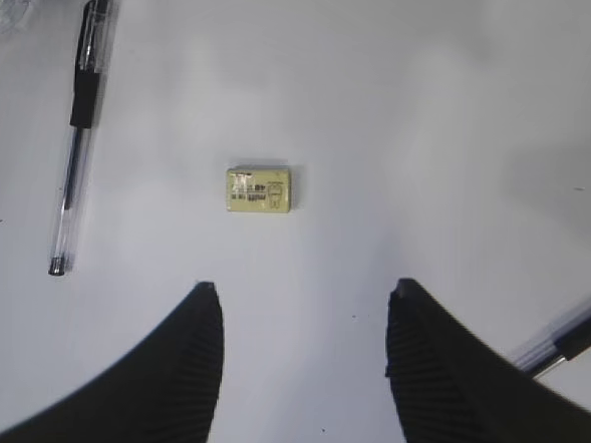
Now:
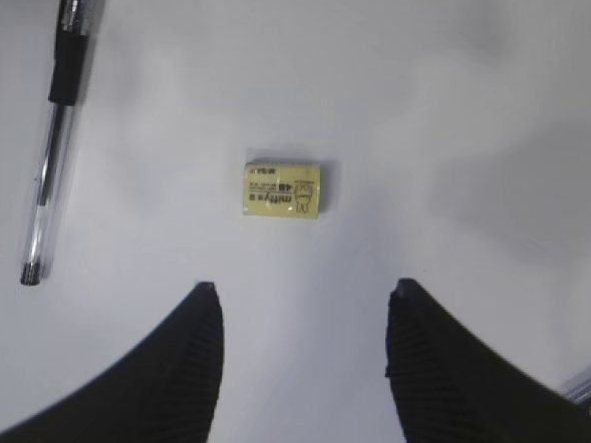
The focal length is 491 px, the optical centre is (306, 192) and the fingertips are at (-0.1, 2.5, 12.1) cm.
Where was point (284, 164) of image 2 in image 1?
[258, 169]
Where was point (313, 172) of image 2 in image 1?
[282, 175]
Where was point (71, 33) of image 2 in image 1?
[86, 71]
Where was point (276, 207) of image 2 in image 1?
[253, 205]
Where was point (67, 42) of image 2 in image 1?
[84, 78]
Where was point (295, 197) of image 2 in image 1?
[268, 196]
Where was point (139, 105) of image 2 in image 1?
[142, 126]
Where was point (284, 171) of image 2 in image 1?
[258, 175]
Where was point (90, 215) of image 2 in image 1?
[105, 217]
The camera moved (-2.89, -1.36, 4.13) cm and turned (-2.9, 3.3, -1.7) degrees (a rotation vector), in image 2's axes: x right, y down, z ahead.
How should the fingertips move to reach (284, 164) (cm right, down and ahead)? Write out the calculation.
Same point in image 1: (258, 169)
Lens distortion: small
Without the rotation = (258, 169) rotated by (2.9, -3.3, 1.7) degrees = (230, 142)
Disparity in x = 230 - 284 = -54 px
Pixels from centre = 230 - 306 = -76 px
Depth = (focal length * move right - pixels from centre * move ahead) / disparity = (491 * (-2.89) - (-76) * 4.13) / (-54) = (-1418.99 - (-313.88)) / (-54) = -1105.11 / (-54) = 20.5 cm
Right of the camera = (x - centre x) * depth / focal length = (284 - 306) * 20.5 / 491 = -0.9 cm
Down from the camera = (y - centre y) * depth / focal length = (164 - 192) * 20.5 / 491 = -1.2 cm
Offset = (right, down, depth) - fingertips = (-0.9, -1.2, 20.5) - (-0.1, 2.5, 12.1) = (-0.8, -3.7, 8.4) cm
Between the fingers? no
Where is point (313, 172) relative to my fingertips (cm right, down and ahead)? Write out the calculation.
Same point in image 1: (282, 175)
Lens distortion: small
Without the rotation = (282, 175) rotated by (2.9, -3.3, 1.7) degrees = (254, 149)
Disparity in x = 254 - 313 = -59 px
Pixels from centre = 254 - 306 = -52 px
Depth = (focal length * move right - pixels from centre * move ahead) / disparity = (491 * (-2.89) - (-52) * 4.13) / (-59) = (-1418.99 - (-214.76)) / (-59) = -1204.23 / (-59) = 20.4 cm
Right of the camera = (x - centre x) * depth / focal length = (313 - 306) * 20.4 / 491 = 0.3 cm
Down from the camera = (y - centre y) * depth / focal length = (172 - 192) * 20.4 / 491 = -0.8 cm
Offset = (right, down, depth) - fingertips = (0.3, -0.8, 20.4) - (-0.1, 2.5, 12.1) = (0.4, -3.3, 8.3) cm
Between the fingers? no
